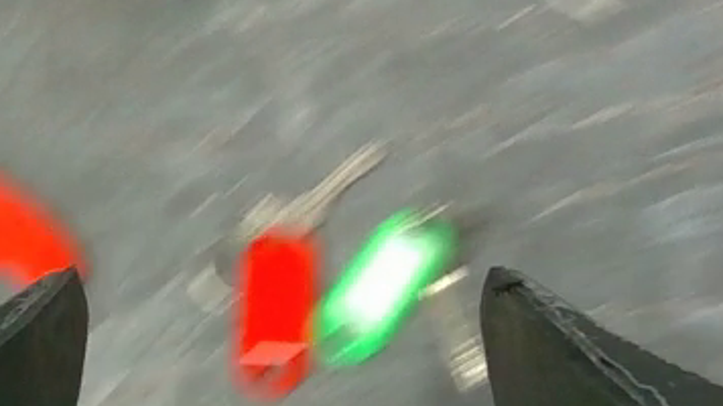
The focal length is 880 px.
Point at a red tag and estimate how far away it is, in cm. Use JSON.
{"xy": [281, 256], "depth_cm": 26.2}
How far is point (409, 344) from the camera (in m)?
0.246
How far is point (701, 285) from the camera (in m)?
0.230
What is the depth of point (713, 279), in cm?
23.0
